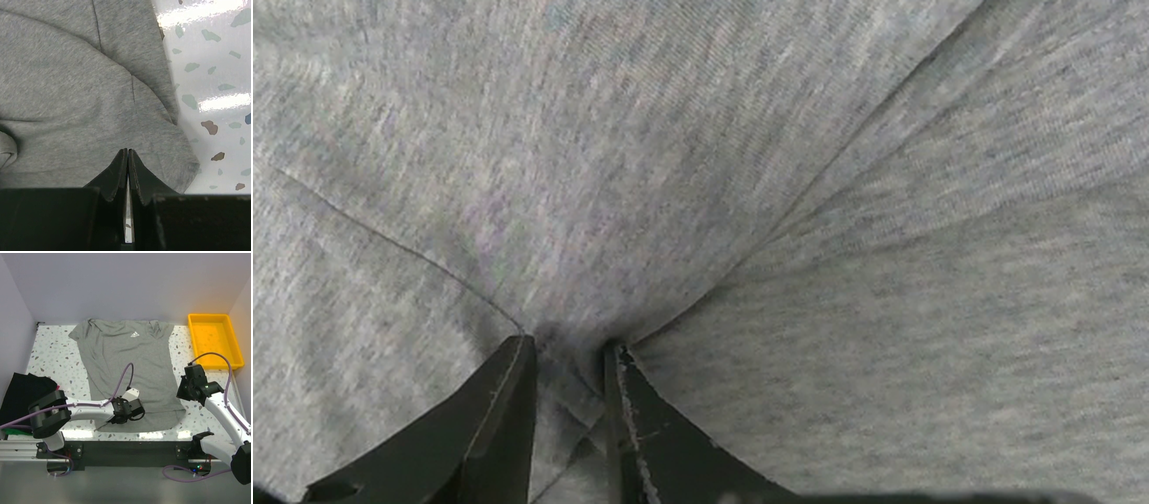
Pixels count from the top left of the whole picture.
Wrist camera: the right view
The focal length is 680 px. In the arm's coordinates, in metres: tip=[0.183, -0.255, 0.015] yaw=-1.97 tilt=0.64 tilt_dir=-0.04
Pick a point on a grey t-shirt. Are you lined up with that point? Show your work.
Grey t-shirt: at (612, 79)
Where the gripper would land if it went straight down: (569, 352)
Gap right in the image ≈ 0.010 m
Gap up in the image ≈ 0.059 m
Image right, in the arm's axes = (cos(yaw), sin(yaw)) = (cos(-1.97), sin(-1.97)) = (-0.389, -0.921)
Image up, in the arm's axes = (-sin(yaw), cos(yaw)) = (0.921, -0.389)
Move = gap right * image right + gap up * image up = 0.010 * (-0.389, -0.921) + 0.059 * (0.921, -0.389) = (0.050, -0.032) m
Goal = tip + move = (0.183, -0.255) + (0.050, -0.032) = (0.233, -0.287) m
Length of the move = sqrt(0.050^2 + (-0.032)^2) = 0.059 m
Lined up (within 0.02 m)? 0.059 >= 0.02, so no
